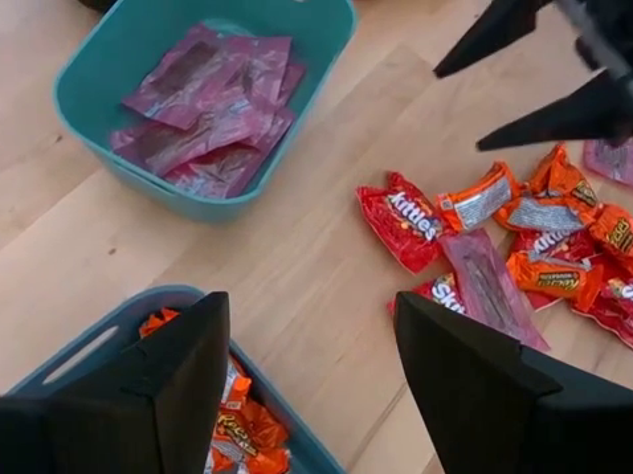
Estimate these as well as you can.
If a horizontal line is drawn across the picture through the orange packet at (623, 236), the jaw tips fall below it.
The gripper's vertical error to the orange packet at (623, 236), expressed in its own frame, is 68 mm down.
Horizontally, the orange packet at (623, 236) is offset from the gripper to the right.
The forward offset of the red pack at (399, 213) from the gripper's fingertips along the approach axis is 239 mm.
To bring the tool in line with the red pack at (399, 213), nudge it right.
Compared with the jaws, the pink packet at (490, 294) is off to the right.
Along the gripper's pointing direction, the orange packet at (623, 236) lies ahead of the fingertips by 254 mm.
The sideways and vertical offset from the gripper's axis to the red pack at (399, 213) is 92 mm right and 44 mm down.
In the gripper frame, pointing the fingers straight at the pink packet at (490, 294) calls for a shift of 166 mm right and 105 mm down.
